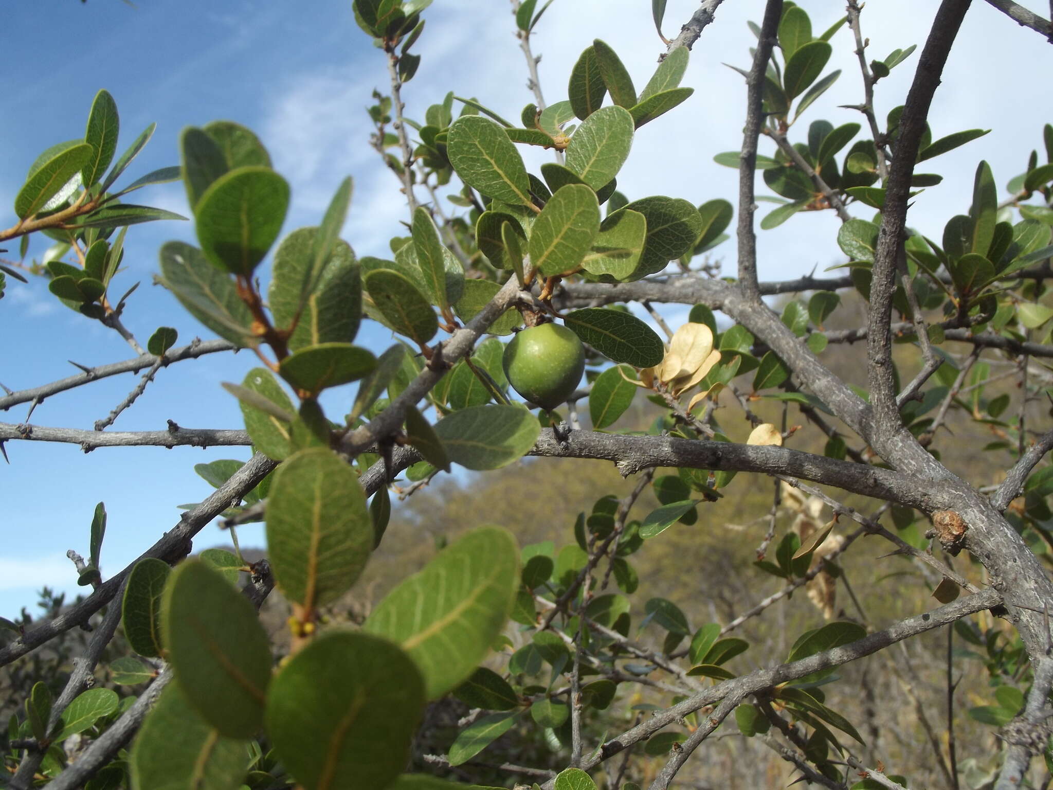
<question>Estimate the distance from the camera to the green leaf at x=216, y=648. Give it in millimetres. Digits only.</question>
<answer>116</answer>
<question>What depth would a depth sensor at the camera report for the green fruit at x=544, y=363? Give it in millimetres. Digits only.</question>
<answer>207</answer>
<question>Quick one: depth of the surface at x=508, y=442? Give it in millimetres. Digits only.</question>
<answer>164</answer>
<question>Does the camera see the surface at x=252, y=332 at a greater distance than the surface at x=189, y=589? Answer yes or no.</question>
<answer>yes</answer>
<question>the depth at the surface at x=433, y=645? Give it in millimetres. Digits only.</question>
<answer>117</answer>
